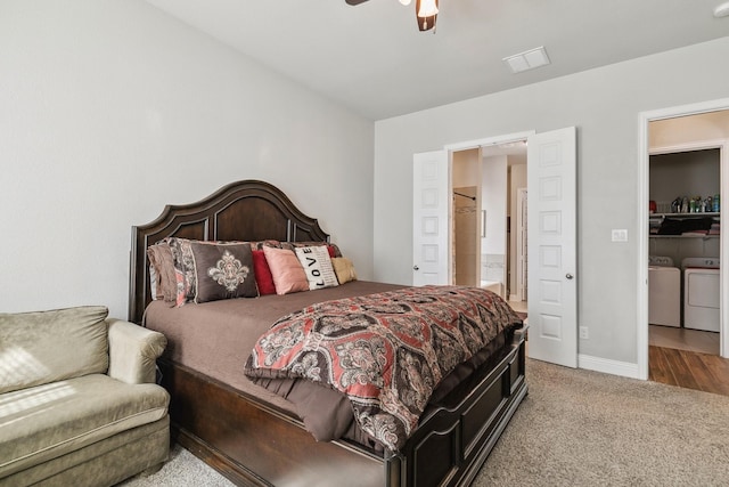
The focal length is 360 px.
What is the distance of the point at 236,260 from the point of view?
2467 mm

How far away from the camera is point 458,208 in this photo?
5754 millimetres

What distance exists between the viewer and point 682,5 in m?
2.48

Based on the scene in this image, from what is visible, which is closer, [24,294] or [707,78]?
[24,294]

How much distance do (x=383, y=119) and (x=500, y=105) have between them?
1521mm

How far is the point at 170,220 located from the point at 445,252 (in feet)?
9.39

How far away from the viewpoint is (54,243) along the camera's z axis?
2158 millimetres

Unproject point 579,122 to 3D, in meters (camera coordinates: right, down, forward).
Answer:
(2.05, -1.15, 3.47)

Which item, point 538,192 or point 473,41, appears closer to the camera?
point 473,41

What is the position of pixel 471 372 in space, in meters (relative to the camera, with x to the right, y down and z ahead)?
(0.55, 0.66, 1.86)

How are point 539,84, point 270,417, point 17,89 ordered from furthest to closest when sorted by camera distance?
point 539,84
point 17,89
point 270,417

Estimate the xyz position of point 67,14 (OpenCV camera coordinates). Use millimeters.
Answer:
(-1792, -1382, 2199)

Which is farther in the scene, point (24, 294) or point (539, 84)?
point (539, 84)

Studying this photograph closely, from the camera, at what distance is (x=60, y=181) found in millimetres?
2180

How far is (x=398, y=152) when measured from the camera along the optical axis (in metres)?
4.73

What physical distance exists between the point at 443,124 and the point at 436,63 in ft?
3.50

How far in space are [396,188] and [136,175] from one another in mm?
2979

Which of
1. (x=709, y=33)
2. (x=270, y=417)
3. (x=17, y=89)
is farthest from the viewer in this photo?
(x=709, y=33)

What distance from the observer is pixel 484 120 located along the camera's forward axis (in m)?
4.02

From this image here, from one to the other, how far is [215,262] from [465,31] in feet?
8.28

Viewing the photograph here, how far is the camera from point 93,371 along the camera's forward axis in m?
1.93

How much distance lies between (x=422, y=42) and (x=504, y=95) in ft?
4.49

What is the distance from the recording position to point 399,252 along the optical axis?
4.68 m
